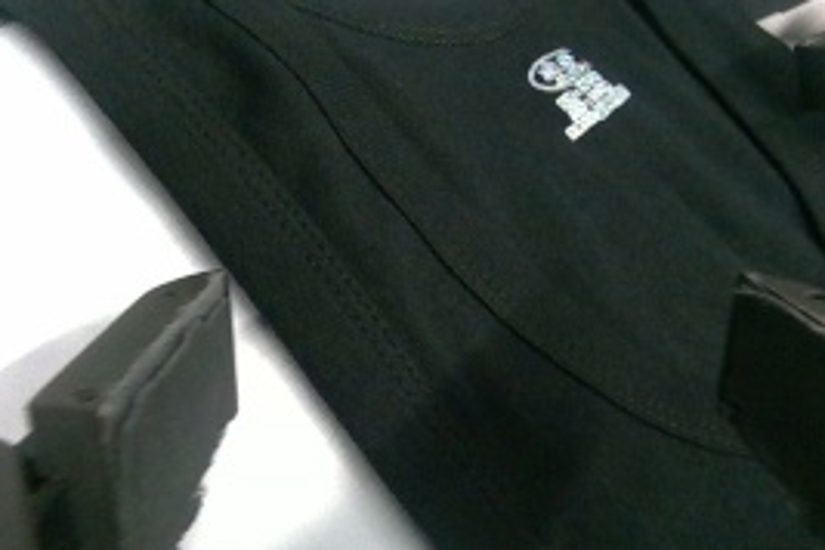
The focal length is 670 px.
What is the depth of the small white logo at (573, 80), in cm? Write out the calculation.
True size ≈ 2.2 cm
Endpoints: (553, 53), (601, 118)
Size in the image = sqrt((601 - 553)^2 + (118 - 53)^2) = 81 px
Depth = focal length * true size / size in the image = 670 * 2.2 / 81 = 18.2 cm
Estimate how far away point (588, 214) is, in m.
0.15
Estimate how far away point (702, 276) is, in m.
0.16
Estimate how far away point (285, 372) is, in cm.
11.0
